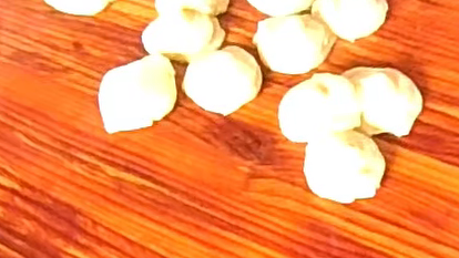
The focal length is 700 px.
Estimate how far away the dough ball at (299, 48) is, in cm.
78.6
